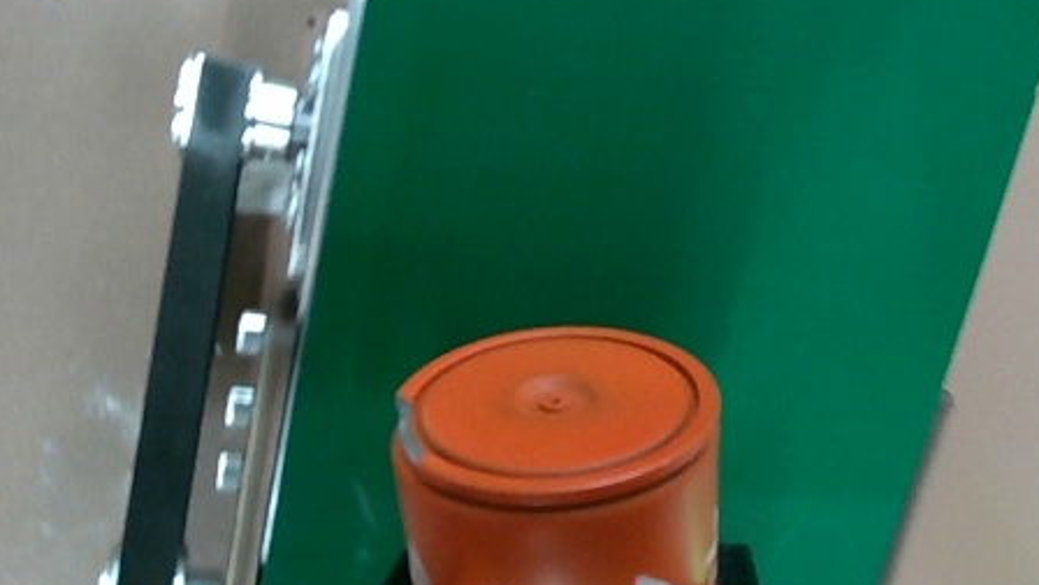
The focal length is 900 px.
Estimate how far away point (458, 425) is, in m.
0.118
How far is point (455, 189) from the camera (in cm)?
16.7
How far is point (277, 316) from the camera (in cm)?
16.8
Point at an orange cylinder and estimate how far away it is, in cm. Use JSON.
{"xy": [557, 451], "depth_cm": 11.2}
